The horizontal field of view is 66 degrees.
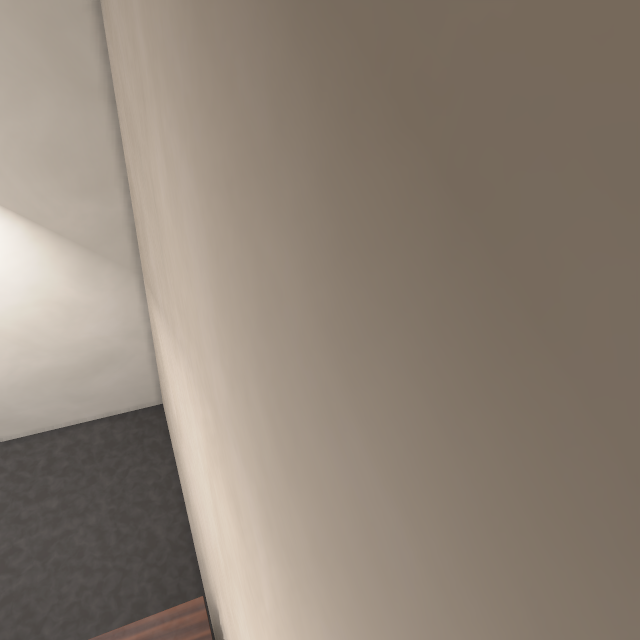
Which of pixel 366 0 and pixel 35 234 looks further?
pixel 35 234

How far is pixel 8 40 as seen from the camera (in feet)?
3.97

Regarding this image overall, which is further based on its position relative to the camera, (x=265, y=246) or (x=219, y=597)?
(x=219, y=597)

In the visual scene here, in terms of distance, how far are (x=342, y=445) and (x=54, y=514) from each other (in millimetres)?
2538

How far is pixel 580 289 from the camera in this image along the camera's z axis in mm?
90

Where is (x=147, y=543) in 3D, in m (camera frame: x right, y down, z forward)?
(-0.791, 1.024, 2.258)

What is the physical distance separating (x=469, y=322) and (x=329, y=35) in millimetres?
106

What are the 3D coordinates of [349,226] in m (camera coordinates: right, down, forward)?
(0.010, -0.033, 0.172)

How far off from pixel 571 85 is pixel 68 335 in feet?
7.39

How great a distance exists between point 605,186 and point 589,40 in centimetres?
2.3

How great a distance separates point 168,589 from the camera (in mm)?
2156

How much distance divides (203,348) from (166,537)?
201.9 cm

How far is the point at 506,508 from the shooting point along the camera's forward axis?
12.1 centimetres

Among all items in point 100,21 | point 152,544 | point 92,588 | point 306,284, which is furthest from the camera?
point 152,544

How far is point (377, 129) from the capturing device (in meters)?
0.14

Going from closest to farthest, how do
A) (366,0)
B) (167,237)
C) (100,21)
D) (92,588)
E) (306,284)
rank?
(366,0)
(306,284)
(167,237)
(100,21)
(92,588)

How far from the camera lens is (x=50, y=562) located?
2148 mm

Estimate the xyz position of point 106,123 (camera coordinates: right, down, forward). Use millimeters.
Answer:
(-628, -578, 1449)

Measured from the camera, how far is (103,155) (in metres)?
1.52

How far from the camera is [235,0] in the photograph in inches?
9.51

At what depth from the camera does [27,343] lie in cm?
200.0

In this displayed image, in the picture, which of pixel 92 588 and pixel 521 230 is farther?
pixel 92 588

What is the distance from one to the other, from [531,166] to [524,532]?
83 mm
